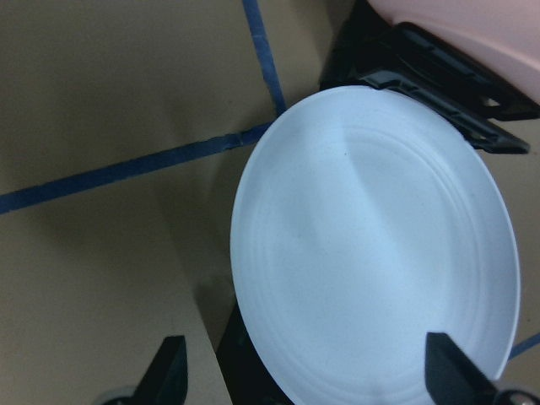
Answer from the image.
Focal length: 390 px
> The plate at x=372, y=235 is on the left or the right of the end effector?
Right.
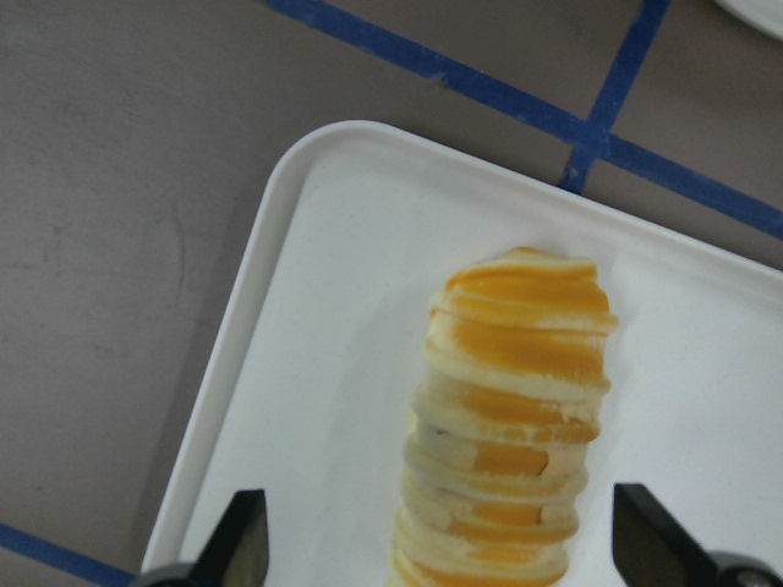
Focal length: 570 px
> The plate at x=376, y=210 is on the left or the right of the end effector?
Left.
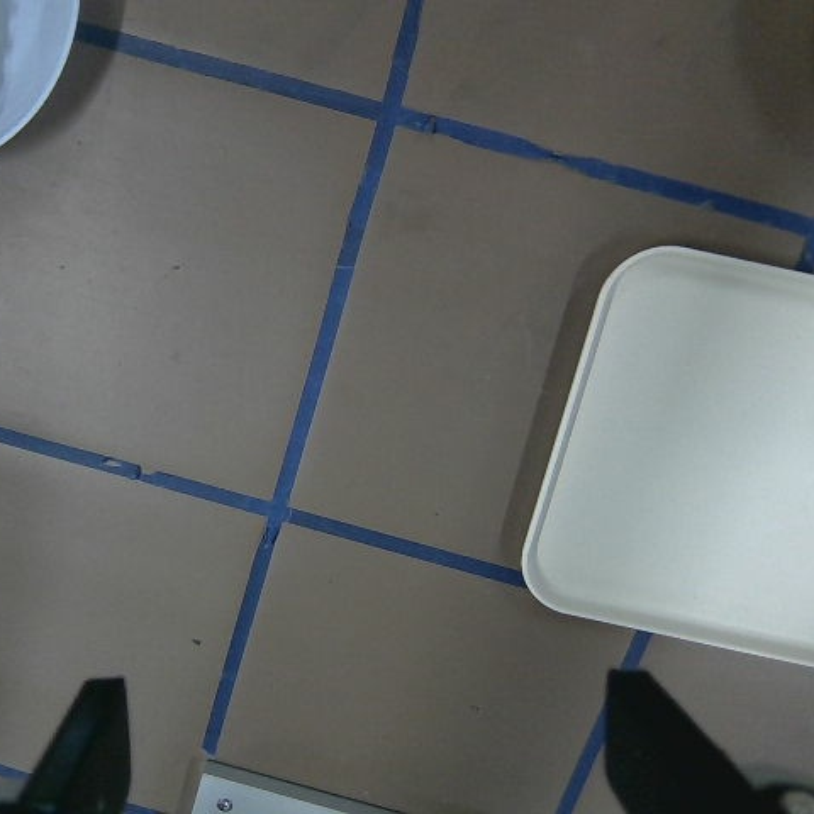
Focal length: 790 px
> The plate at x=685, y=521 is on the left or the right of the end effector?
Right.
